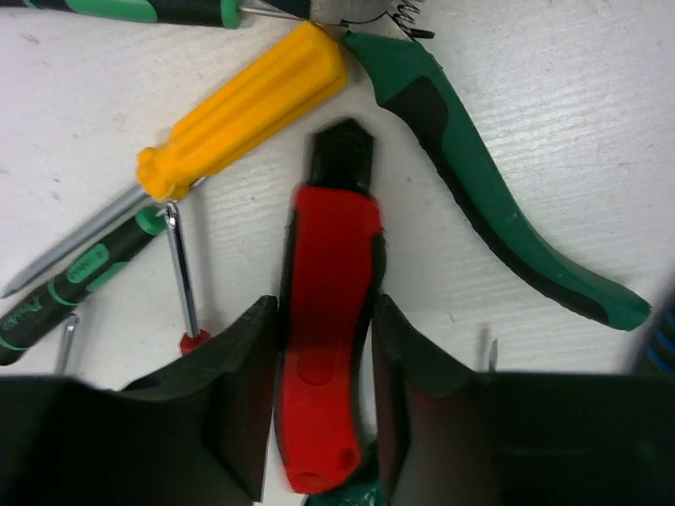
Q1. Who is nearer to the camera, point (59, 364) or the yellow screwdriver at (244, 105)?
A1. The yellow screwdriver at (244, 105).

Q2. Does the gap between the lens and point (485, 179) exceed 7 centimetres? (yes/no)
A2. Yes.

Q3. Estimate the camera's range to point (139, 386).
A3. 7.1 centimetres.

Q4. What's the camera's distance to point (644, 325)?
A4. 14.4 centimetres.

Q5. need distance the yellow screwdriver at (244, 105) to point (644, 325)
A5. 15.1 centimetres.

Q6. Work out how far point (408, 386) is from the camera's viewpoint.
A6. 6.8 centimetres.

